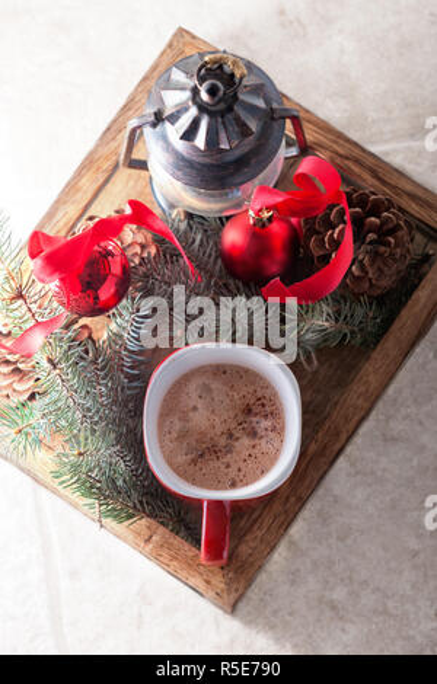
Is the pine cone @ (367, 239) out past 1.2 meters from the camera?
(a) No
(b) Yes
a
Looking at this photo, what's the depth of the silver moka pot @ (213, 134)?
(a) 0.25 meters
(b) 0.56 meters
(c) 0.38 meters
b
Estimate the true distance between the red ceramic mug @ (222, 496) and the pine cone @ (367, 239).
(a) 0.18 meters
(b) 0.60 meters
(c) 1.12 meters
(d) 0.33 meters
a
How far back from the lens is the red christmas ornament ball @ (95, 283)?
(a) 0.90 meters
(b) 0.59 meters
b
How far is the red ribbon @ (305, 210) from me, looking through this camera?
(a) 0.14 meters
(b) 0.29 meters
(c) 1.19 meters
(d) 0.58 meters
d
